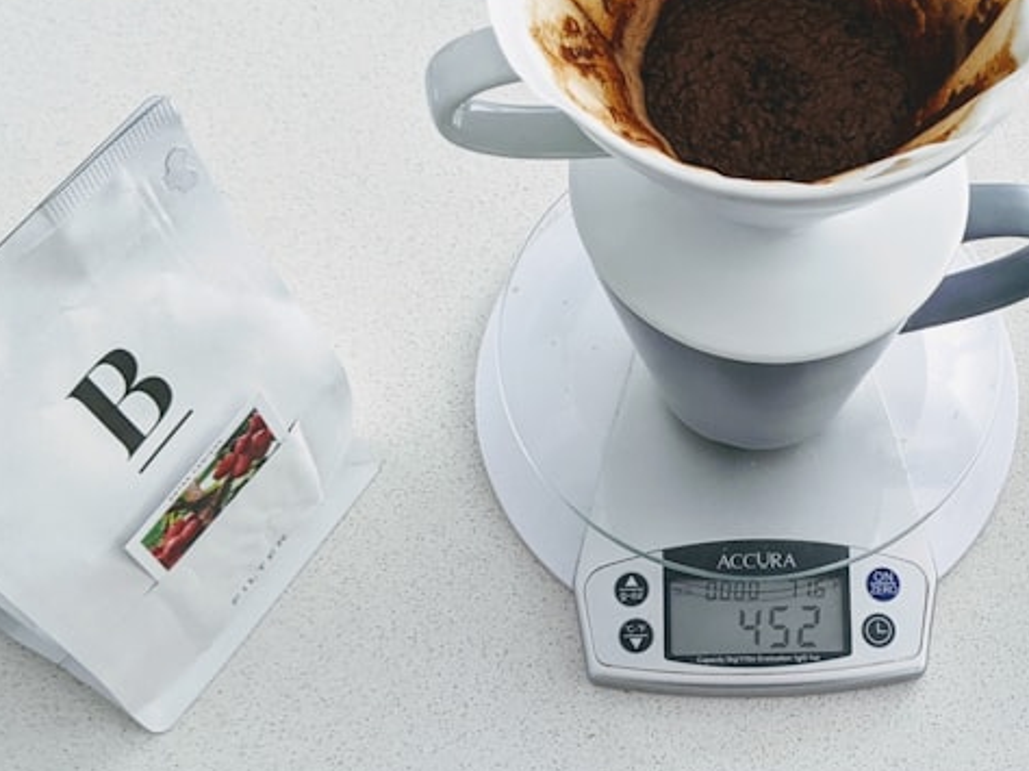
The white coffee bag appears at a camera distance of twenty-six inches.
